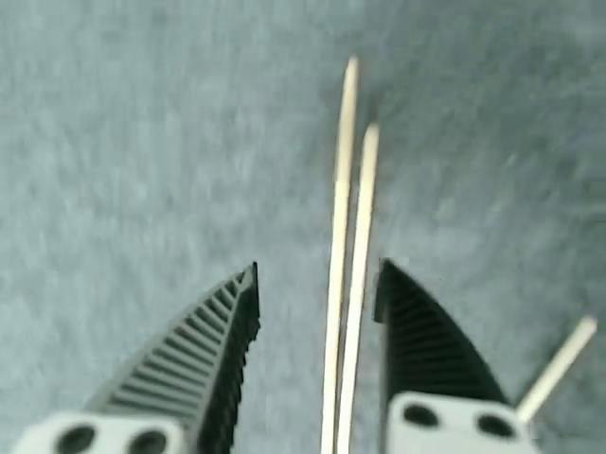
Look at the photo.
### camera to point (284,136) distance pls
18.2 cm

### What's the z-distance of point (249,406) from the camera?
21.1 cm

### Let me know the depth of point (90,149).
20.1 cm

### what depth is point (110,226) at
20.7 cm

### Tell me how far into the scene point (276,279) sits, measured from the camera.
19.5 cm

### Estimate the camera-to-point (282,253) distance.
19.2 cm

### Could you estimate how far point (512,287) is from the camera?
17.5 cm

